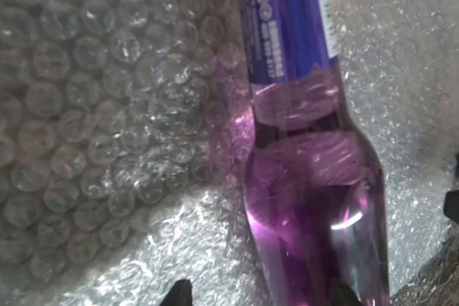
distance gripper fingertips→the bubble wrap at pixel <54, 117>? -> 85 mm.
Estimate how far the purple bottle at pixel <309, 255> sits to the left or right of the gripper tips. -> Right 16 mm.
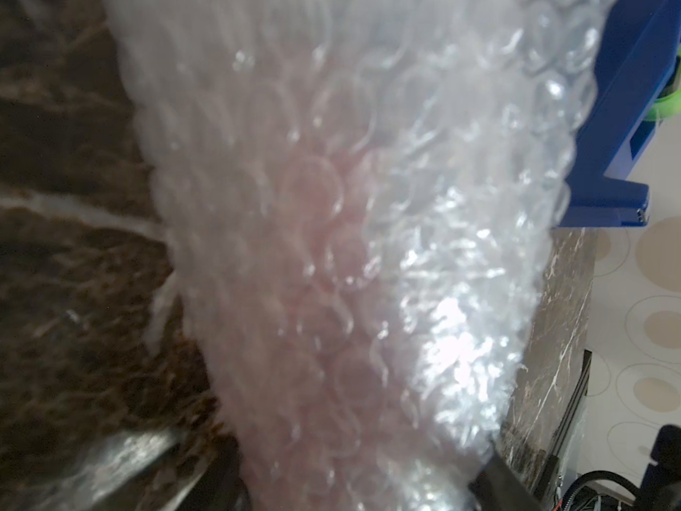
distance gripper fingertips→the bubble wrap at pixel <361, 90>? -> 85 mm.
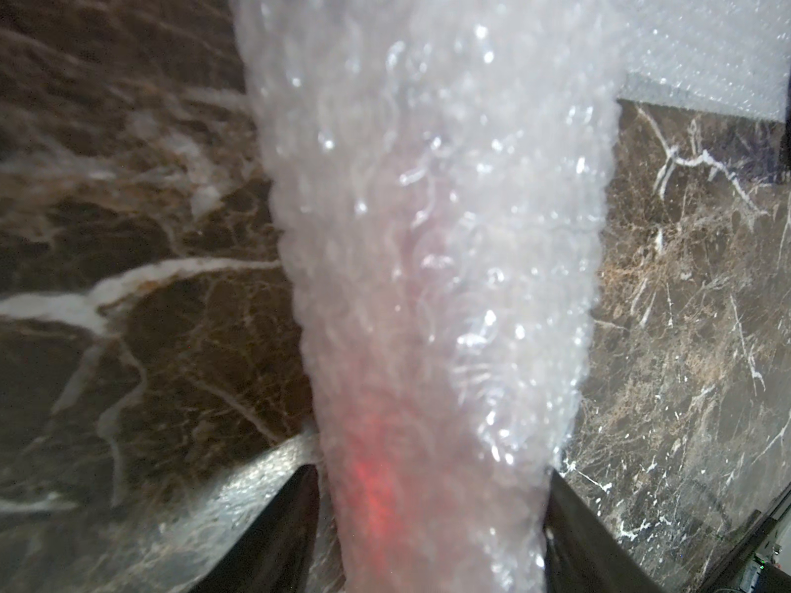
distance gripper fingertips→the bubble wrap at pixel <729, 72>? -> 290 mm.
